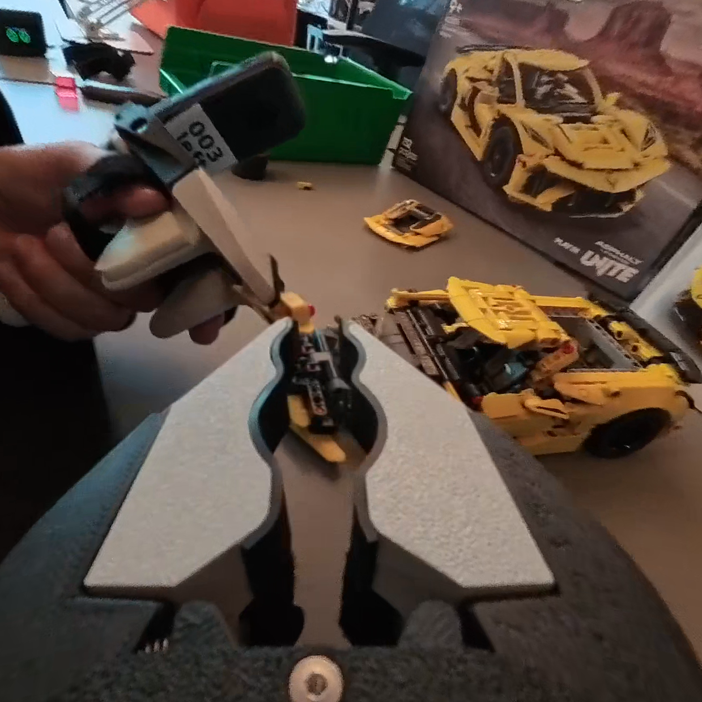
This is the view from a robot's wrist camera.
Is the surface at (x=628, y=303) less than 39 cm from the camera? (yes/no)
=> No.
